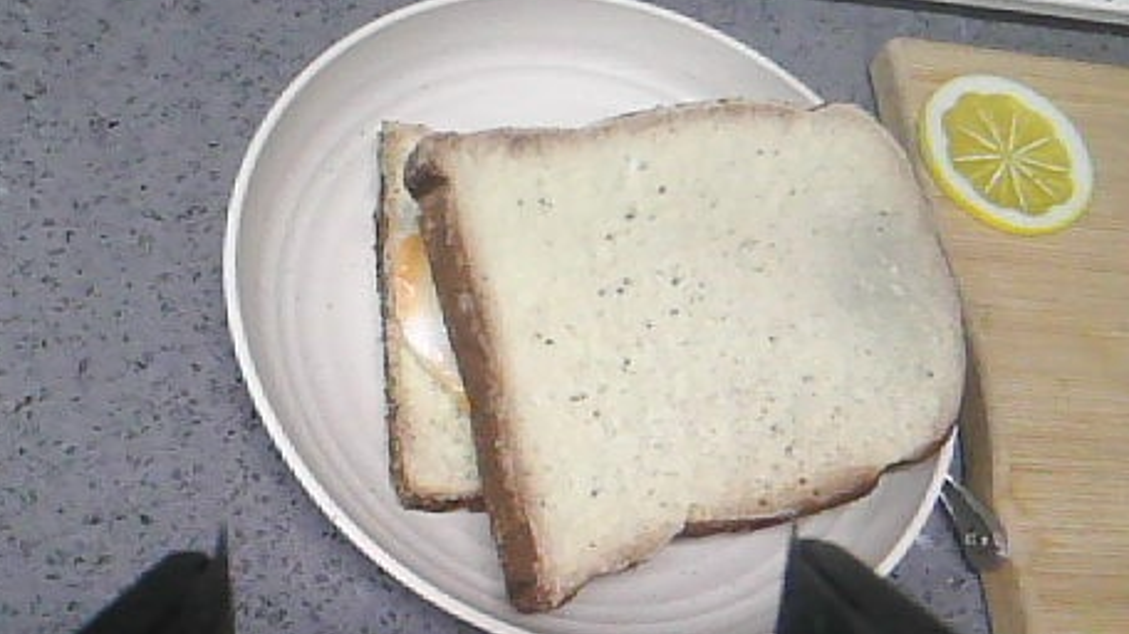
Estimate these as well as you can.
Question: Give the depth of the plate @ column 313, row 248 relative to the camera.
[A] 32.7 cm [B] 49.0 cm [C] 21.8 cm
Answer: A

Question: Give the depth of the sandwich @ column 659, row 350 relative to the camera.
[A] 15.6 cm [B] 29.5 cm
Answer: B

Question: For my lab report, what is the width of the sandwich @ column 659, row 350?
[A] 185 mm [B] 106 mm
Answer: B

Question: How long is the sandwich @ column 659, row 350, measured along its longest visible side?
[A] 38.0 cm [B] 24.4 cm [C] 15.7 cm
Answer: C

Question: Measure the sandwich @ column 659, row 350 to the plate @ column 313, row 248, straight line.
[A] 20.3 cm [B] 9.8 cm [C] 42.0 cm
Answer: B

